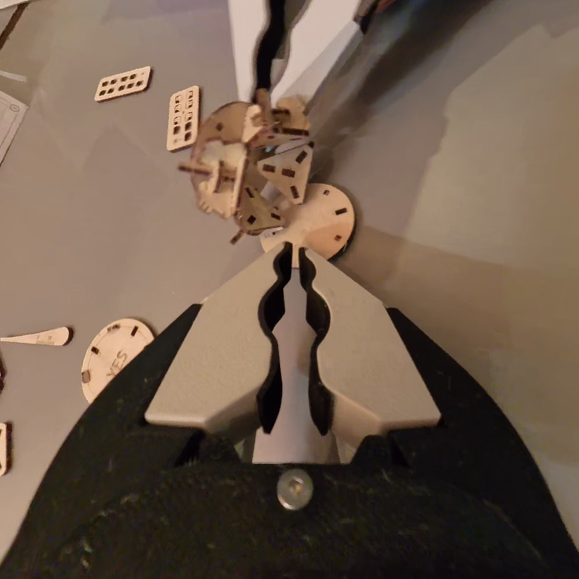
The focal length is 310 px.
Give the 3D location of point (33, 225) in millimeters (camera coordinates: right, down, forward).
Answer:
(-200, -51, 247)

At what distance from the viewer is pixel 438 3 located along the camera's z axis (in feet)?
0.598

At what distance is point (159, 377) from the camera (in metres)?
0.075

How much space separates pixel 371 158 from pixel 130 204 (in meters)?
0.168

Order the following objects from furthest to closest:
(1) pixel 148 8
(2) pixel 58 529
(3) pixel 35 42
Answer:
(3) pixel 35 42, (1) pixel 148 8, (2) pixel 58 529

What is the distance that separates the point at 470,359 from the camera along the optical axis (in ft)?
0.427

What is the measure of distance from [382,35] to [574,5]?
0.332ft

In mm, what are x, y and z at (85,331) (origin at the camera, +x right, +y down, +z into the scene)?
(-130, 26, 202)

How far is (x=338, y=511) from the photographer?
48 mm

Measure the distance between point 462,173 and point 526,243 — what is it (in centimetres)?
4.6

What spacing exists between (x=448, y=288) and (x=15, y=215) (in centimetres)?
32.7

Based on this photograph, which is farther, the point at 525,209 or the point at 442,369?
the point at 525,209

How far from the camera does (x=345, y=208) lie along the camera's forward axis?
16.1cm

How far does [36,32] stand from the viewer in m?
0.337

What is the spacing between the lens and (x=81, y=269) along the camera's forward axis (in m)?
0.218

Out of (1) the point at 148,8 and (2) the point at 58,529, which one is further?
(1) the point at 148,8

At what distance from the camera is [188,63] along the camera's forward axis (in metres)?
0.243

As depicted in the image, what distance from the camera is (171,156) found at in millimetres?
221

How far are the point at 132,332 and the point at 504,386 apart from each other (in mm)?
193

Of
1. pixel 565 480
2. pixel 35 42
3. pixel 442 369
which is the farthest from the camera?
pixel 35 42

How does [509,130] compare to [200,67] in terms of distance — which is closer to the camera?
[509,130]

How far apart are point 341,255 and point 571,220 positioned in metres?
0.104

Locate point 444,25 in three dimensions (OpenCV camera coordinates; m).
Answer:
(0.095, -0.161, 0.177)
